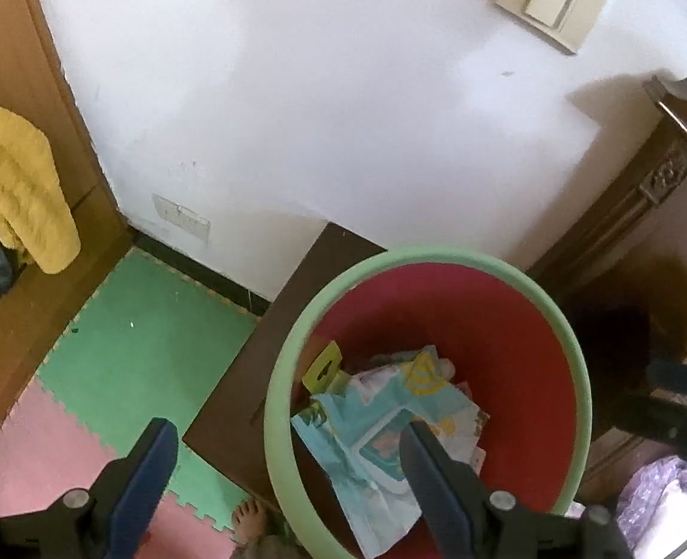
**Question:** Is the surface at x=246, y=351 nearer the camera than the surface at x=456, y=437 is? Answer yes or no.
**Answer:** No

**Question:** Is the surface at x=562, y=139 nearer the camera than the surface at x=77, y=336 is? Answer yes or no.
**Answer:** Yes

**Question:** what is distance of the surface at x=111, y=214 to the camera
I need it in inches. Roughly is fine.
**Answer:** About 34 inches

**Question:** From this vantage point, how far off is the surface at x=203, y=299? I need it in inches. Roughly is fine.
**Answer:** About 39 inches

